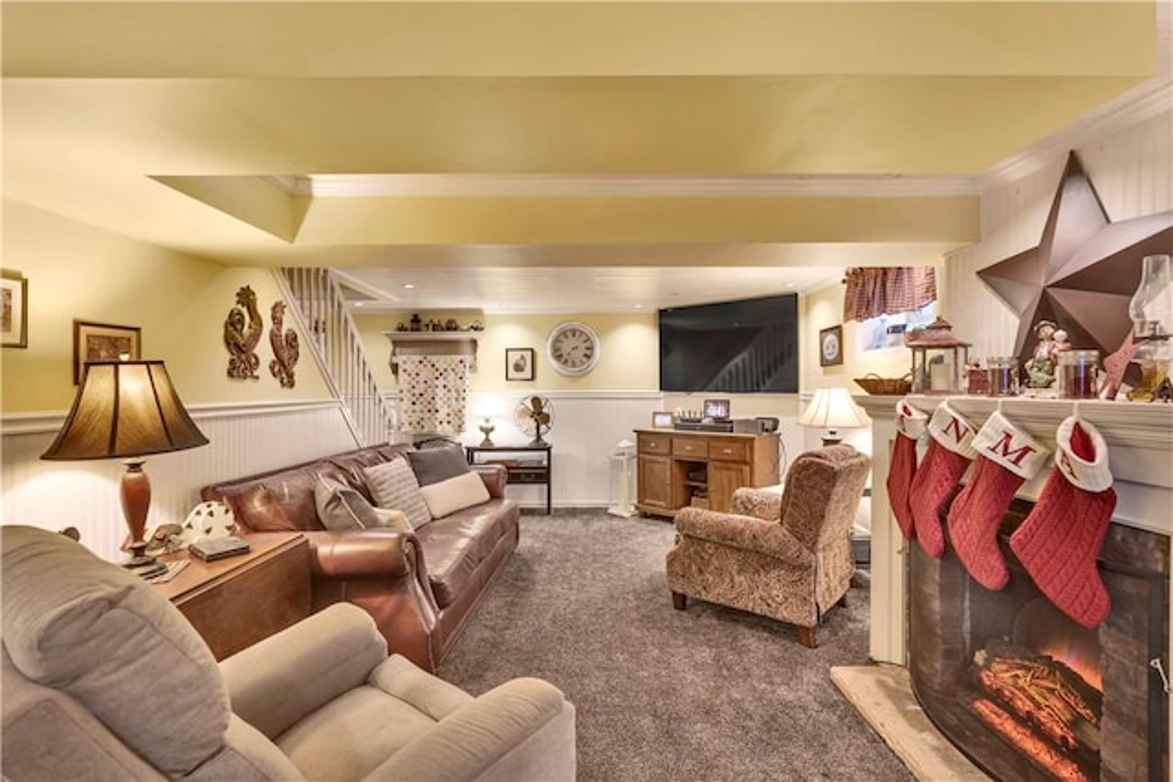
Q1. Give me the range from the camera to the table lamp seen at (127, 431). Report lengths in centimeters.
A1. Approx. 175.0 cm.

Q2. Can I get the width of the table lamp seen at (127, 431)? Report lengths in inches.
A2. Approx. 18.3 in.

